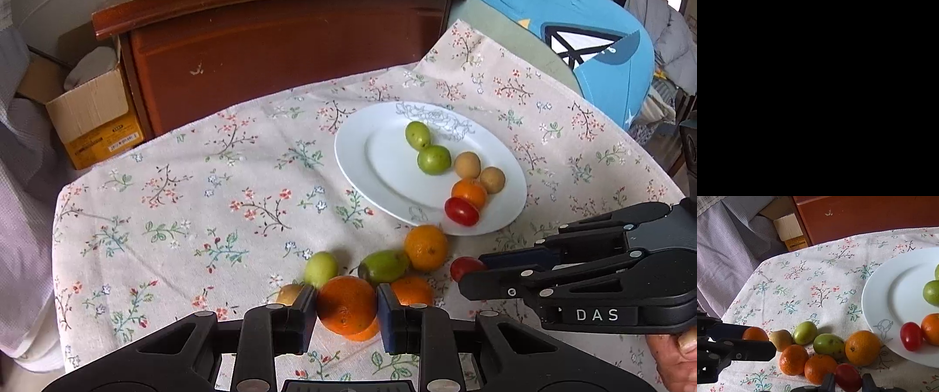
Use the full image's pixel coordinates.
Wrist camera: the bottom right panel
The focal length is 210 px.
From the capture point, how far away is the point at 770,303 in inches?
13.72

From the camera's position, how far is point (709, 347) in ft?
0.43

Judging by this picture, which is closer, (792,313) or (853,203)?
(792,313)

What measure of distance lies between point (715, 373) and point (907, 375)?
0.16 meters

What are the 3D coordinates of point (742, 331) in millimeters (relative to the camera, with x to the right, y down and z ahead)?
(-77, 36, 201)

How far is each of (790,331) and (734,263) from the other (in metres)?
0.42

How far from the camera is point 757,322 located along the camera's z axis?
319 mm

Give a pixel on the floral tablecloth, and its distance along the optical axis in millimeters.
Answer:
[807,280], 362 millimeters

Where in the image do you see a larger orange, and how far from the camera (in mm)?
[863,347], 179 mm

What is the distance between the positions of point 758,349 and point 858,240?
29.2 cm

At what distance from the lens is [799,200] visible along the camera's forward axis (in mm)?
386

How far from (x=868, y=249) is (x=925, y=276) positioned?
12.5 centimetres

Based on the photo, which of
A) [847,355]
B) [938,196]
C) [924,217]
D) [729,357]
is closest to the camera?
[729,357]

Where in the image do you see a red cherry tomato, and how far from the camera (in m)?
[848, 377], 0.131 m

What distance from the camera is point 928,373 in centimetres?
15.6

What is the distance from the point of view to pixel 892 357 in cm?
18.7

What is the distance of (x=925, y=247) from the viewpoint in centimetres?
29.6

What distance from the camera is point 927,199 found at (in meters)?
0.30

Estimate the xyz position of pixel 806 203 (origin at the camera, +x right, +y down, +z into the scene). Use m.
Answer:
(-0.026, -0.178, 0.385)

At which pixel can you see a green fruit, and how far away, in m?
(828, 346), 0.202 m

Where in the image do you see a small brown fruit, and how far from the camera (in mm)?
[781,337], 241 mm

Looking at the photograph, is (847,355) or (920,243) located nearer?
(847,355)
